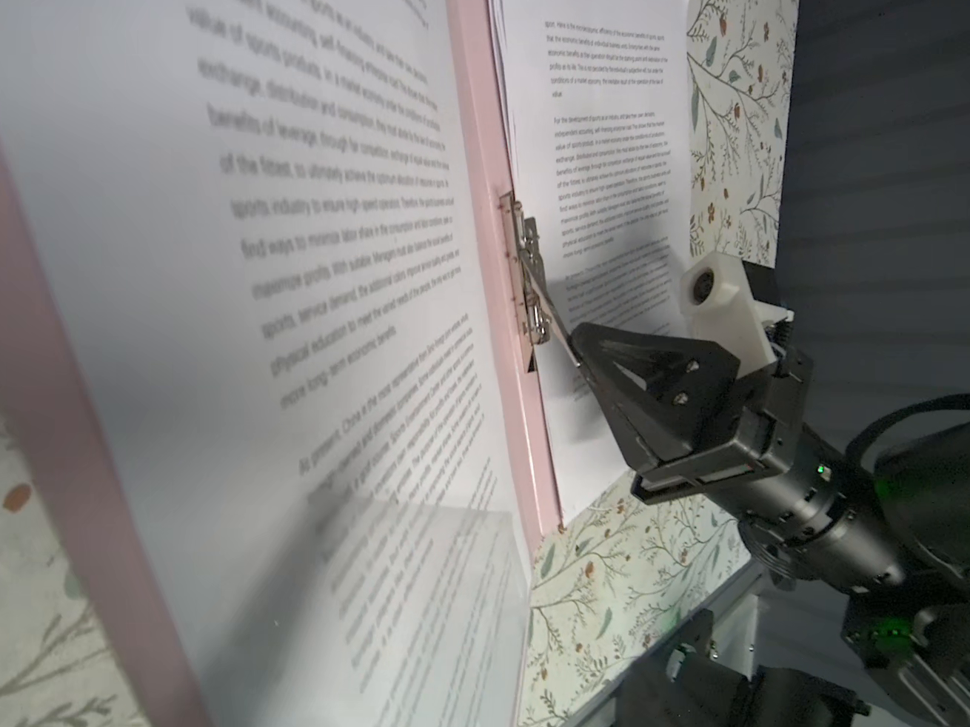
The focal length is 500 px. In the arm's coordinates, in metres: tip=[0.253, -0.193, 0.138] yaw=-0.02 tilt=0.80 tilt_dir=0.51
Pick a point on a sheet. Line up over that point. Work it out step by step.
Sheet: pixel (589, 28)
Going straight down, the gripper lands at: (367, 644)
Offset right in the image: about 0.220 m
Offset up in the image: about 0.238 m
Image right, in the arm's axes = (cos(yaw), sin(yaw)) = (cos(-0.02), sin(-0.02)) = (1.000, -0.020)
Image up, in the arm's axes = (-sin(yaw), cos(yaw)) = (0.020, 1.000)
Move = offset right * image right + offset up * image up = 0.220 * (1.000, -0.020) + 0.238 * (0.020, 1.000) = (0.225, 0.234) m
New position = tip + move = (0.253, -0.193) + (0.225, 0.234) = (0.478, 0.041) m
Distance to move = sqrt(0.225^2 + 0.234^2) = 0.325 m
Lined up before the move (within 0.02 m)? 0.325 >= 0.02, so no
